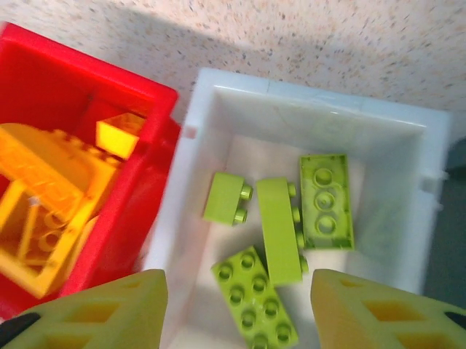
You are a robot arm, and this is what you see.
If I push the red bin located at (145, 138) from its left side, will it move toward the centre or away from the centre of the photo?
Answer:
toward the centre
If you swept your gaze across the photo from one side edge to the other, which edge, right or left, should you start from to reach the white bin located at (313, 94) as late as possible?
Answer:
left
